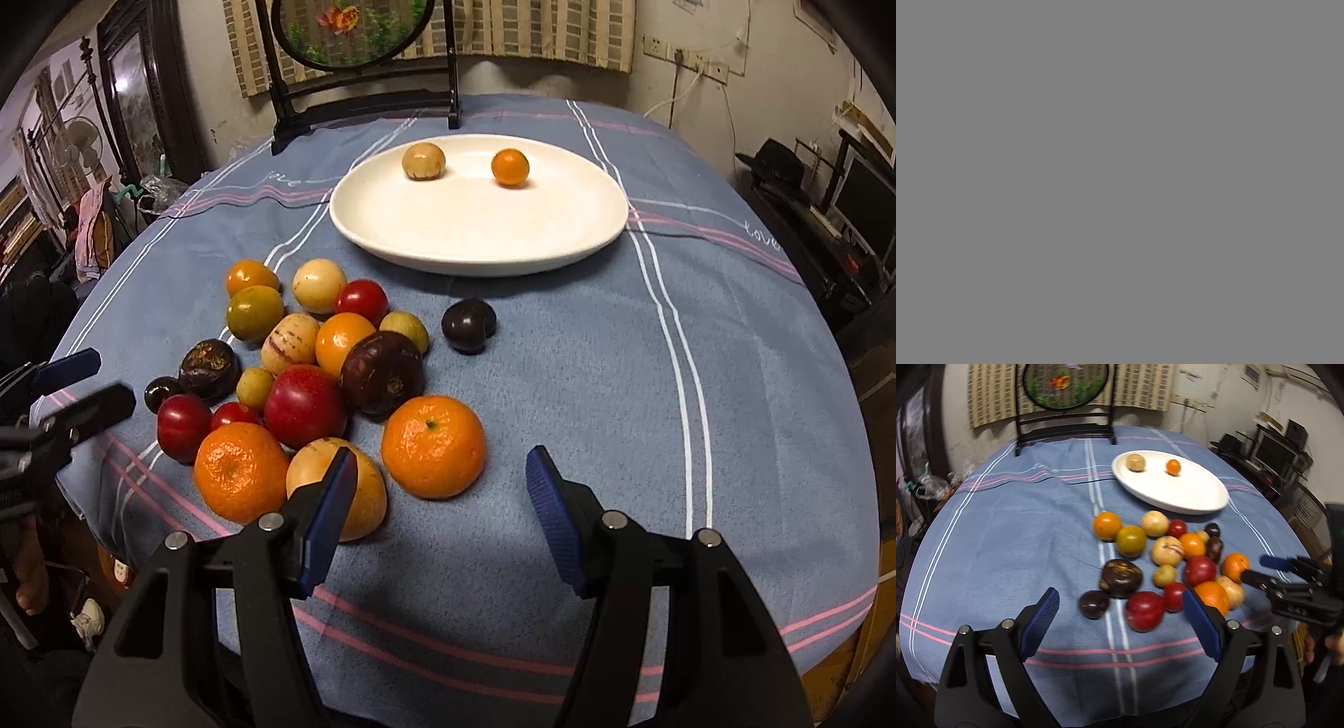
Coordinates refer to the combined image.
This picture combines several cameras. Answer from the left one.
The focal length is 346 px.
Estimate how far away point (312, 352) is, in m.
0.18
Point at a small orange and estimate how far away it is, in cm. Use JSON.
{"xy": [509, 167], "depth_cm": 28.3}
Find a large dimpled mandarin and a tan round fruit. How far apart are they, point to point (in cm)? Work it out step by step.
Large dimpled mandarin: pixel (432, 454), depth ≈ 13.0 cm
Tan round fruit: pixel (423, 161), depth ≈ 30.2 cm
Offset across the image ≈ 24.1 cm
Depth offset = 30.2 − 13.0 = 17.2 cm
Straight-line distance = √(offset across the image² + depth offset²) = √(24.1² + 17.2²) = 29.6 cm
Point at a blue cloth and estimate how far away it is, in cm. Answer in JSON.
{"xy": [606, 381], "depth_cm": 17.4}
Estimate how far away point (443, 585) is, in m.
0.12
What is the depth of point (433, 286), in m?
0.23
